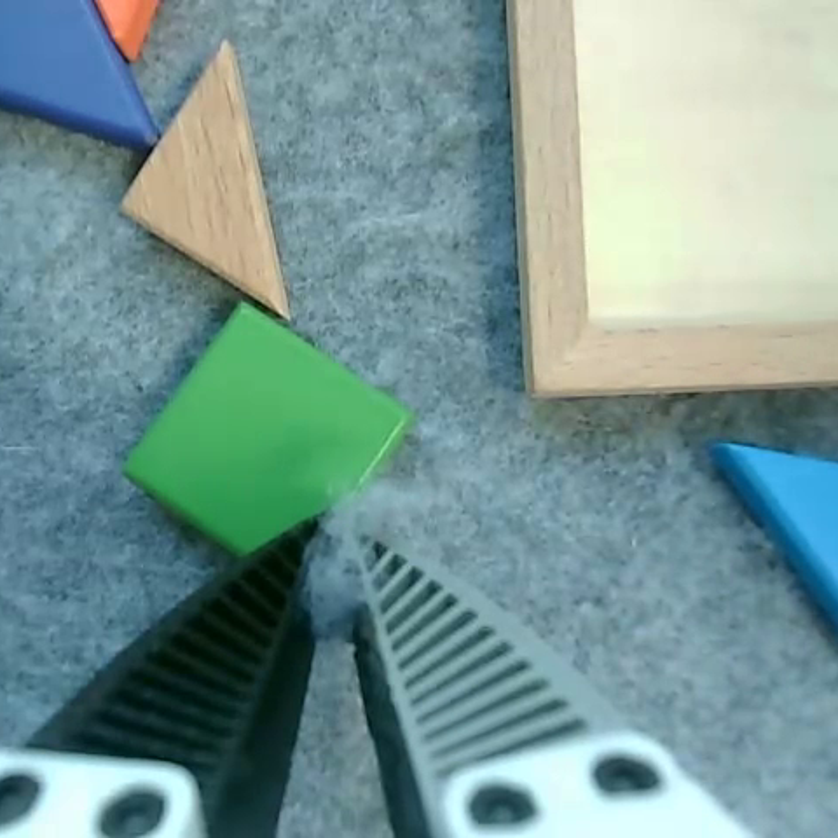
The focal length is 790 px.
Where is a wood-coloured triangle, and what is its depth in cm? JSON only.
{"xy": [212, 192], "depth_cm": 13.4}
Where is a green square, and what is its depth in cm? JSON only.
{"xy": [267, 430], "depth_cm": 12.9}
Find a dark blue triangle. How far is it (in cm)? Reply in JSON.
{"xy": [37, 60], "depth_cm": 13.7}
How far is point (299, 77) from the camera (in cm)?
14.5
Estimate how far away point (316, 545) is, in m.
0.116
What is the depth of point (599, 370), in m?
0.127
